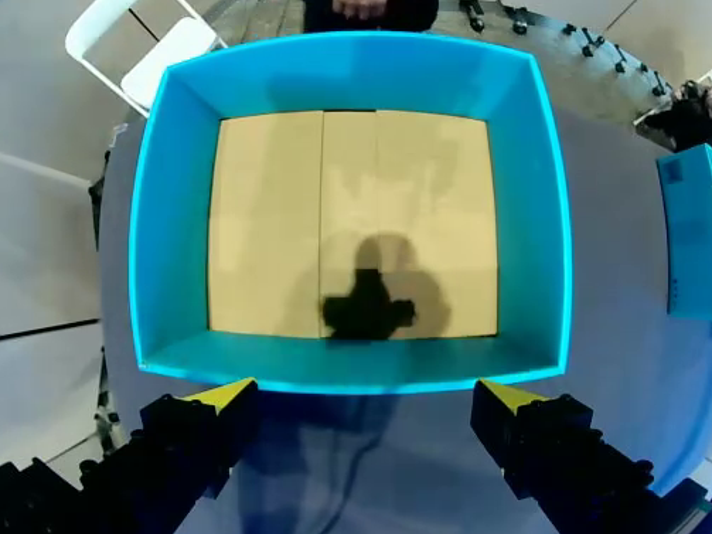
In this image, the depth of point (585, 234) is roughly 333mm.
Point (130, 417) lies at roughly 351mm from the camera.
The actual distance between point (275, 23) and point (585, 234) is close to 1696mm.
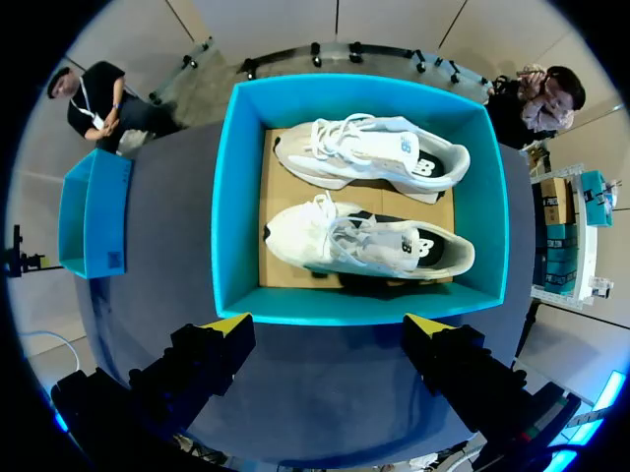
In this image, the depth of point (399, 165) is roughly 221mm.
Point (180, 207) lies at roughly 339mm from the camera.
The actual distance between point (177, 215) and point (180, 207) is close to 17mm.
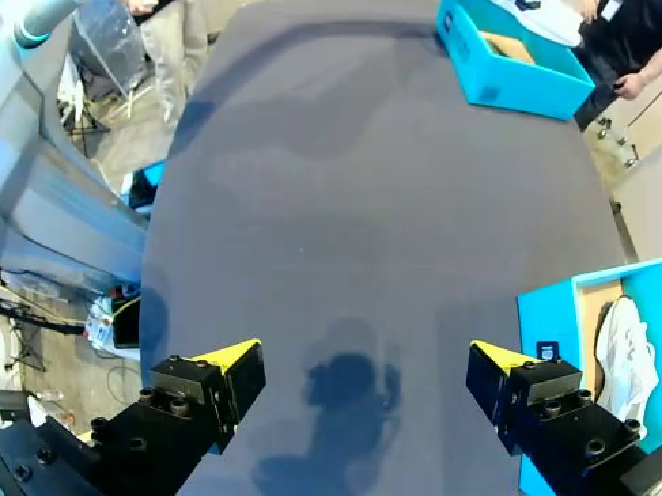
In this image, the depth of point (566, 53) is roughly 407mm.
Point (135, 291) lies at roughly 830mm from the camera.
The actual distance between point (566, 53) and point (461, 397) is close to 823mm.
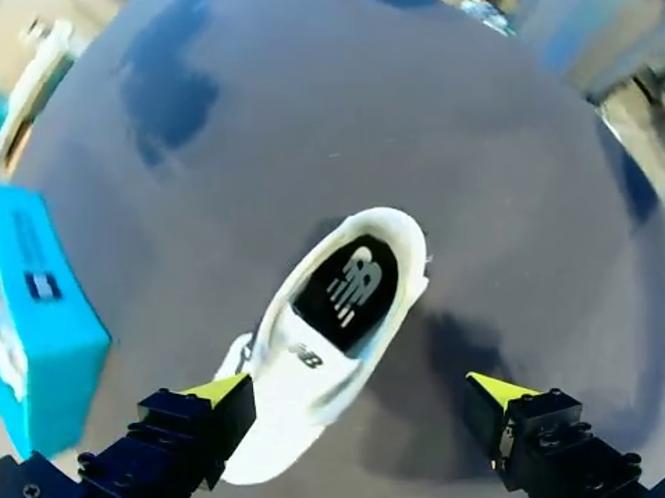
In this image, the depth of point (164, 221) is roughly 293mm.
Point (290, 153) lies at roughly 284mm from the camera.
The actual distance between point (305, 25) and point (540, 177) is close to 343mm.
